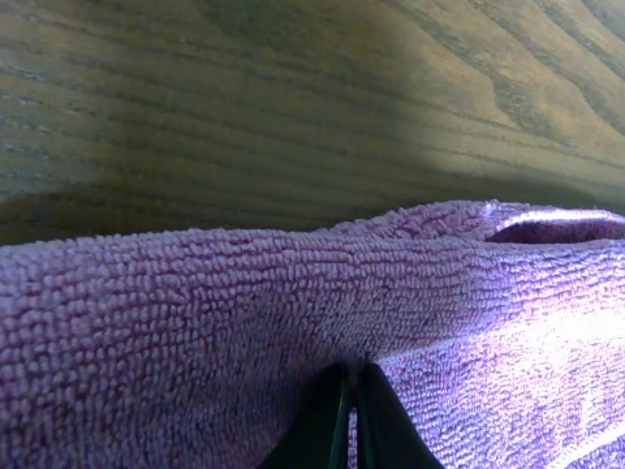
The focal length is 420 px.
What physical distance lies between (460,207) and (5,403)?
0.10 metres

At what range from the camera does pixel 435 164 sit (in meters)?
0.11

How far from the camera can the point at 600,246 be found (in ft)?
0.37

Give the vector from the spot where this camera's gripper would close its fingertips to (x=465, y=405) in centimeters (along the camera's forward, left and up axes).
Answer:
(1.2, -3.2, -1.1)

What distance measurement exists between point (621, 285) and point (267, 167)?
107 mm

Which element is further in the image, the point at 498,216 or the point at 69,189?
the point at 498,216

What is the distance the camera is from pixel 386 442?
59mm

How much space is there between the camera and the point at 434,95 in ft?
0.35

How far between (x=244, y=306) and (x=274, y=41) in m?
0.05

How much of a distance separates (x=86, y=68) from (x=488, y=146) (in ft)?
0.33

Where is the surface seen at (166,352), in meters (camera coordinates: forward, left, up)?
(0.075, 0.025, -0.020)

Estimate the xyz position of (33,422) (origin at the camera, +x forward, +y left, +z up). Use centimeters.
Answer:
(6.7, 4.2, -2.8)

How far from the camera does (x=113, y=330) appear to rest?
0.07 m

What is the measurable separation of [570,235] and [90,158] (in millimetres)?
129

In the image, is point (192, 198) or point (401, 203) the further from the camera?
point (401, 203)

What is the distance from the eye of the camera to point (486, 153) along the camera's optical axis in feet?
0.39

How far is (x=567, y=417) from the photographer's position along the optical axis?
12.5 centimetres

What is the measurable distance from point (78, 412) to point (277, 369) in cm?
3.4

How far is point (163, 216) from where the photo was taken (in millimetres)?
83

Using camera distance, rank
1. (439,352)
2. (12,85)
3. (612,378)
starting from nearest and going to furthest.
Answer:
(12,85) < (439,352) < (612,378)

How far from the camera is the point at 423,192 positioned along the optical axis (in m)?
0.11

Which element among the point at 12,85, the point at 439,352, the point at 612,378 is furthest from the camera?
the point at 612,378

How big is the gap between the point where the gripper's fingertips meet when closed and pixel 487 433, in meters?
0.05

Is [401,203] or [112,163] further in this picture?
[401,203]

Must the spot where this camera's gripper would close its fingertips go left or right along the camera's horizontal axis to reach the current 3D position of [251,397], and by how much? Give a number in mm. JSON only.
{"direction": "left", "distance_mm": 19}

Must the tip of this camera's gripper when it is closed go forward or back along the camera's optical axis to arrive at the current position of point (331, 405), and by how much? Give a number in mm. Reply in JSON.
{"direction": "back", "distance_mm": 23}

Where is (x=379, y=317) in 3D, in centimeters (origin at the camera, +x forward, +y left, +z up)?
(8.9, -1.4, -1.8)
